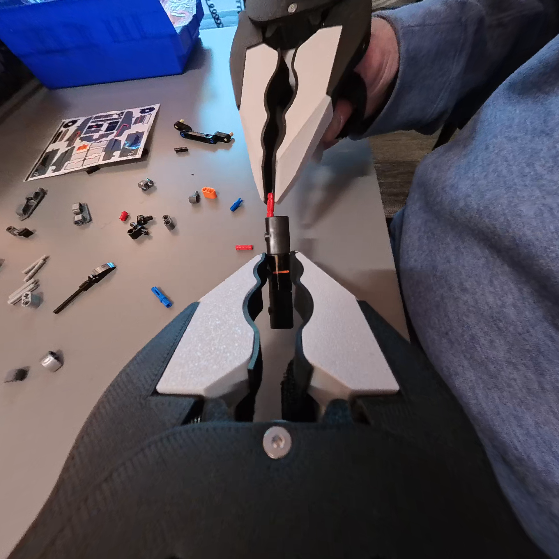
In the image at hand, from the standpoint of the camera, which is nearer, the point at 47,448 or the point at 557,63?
the point at 557,63

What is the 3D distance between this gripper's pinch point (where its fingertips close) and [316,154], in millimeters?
87

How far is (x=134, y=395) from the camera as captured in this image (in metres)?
0.062

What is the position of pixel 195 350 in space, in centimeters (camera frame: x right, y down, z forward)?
(-2.6, 2.2, 7.4)

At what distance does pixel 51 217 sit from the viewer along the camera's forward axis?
0.865ft

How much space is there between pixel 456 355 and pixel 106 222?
1.076 feet

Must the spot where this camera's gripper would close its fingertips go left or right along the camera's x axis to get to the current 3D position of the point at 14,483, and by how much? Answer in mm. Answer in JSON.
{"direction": "left", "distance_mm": 164}

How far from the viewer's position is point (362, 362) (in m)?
0.070

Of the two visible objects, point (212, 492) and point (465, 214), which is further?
point (465, 214)

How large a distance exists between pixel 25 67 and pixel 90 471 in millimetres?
771

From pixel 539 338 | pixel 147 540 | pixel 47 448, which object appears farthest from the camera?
pixel 47 448

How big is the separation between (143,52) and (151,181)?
0.300 metres

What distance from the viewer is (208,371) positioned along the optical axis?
6.8 centimetres

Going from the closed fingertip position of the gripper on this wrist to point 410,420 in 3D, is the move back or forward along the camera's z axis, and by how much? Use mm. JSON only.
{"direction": "back", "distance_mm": 95}

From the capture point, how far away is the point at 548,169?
0.365 ft

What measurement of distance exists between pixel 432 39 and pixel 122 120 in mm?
397

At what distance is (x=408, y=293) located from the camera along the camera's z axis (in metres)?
0.177

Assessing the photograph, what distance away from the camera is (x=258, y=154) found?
145 mm

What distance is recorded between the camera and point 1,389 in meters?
0.174

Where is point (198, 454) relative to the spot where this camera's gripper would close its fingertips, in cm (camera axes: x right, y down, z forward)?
(-1.7, 5.1, -10.4)

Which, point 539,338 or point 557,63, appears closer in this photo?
point 539,338

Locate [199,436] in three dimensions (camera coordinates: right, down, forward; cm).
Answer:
(-1.7, 3.3, 5.0)

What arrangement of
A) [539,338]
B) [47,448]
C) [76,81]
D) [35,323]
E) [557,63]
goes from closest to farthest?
1. [539,338]
2. [557,63]
3. [47,448]
4. [35,323]
5. [76,81]

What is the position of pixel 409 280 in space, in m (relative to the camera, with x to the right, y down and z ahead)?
(0.098, 0.001, 0.176)

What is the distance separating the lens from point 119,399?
61 mm

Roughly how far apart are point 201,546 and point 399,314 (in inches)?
6.73

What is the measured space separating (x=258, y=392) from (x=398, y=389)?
115mm
